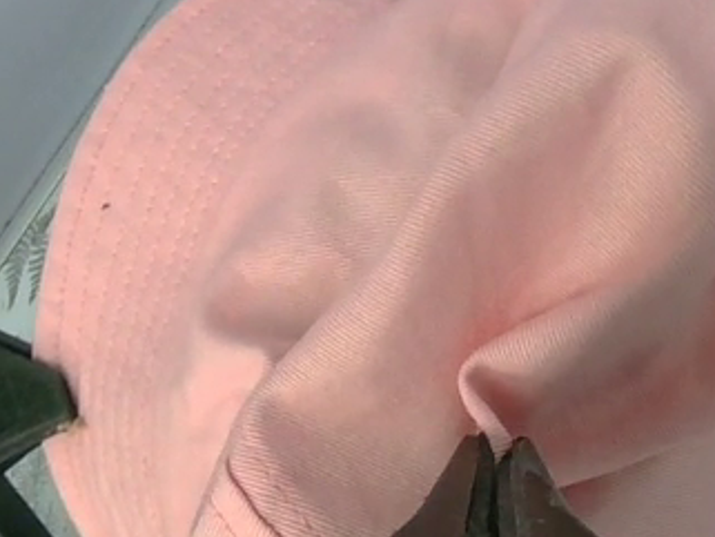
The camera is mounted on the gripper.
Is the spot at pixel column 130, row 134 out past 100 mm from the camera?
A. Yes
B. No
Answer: A
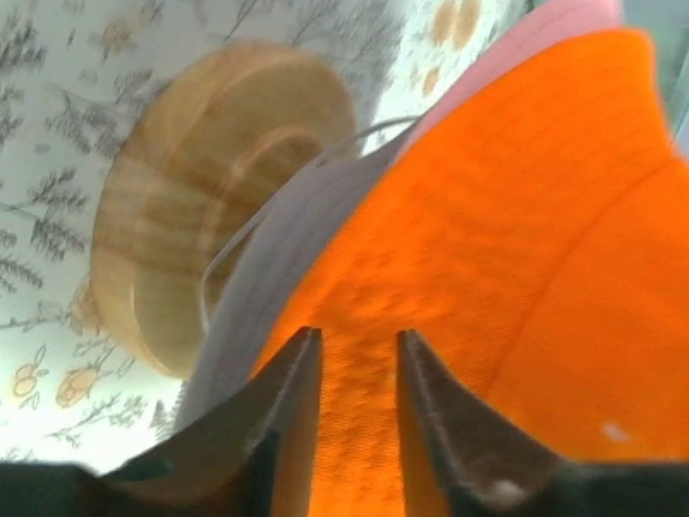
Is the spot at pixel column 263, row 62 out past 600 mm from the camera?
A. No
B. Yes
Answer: A
